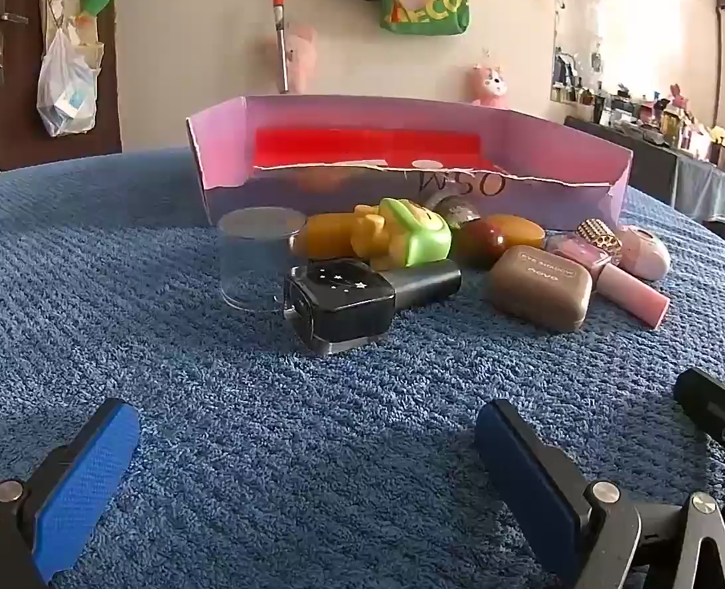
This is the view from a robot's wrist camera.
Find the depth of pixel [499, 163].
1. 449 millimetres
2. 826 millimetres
1
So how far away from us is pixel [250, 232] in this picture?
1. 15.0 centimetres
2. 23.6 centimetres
1
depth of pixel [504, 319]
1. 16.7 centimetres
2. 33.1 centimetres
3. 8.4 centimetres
1
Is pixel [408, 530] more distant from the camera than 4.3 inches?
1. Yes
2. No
2
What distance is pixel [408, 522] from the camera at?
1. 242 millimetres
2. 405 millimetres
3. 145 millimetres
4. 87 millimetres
4
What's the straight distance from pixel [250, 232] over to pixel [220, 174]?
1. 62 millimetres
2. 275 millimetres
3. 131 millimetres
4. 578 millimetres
3
